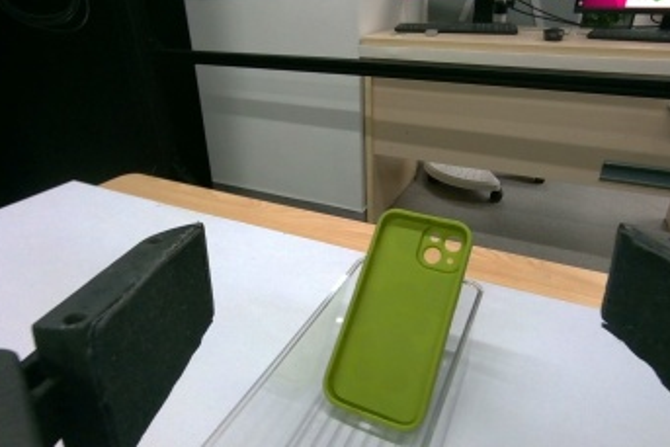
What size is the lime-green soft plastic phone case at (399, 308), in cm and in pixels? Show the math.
Real size ~ 15.2 cm
Endpoints: (369, 419), (425, 215)
Size in pixels = sqrt((425 - 369)**2 + (419 - 215)**2) = 212 px
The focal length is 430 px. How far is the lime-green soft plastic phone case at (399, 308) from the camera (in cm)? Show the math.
Depth = focal length * real size / size in pixels = 430 * 15.2 / 212 = 30.8 cm
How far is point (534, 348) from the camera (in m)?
0.349
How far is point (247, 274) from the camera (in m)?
0.448
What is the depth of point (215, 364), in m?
0.338
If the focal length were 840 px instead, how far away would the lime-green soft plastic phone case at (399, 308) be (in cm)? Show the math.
Depth = focal length * real size / size in pixels = 840 * 15.2 / 212 = 60.2 cm
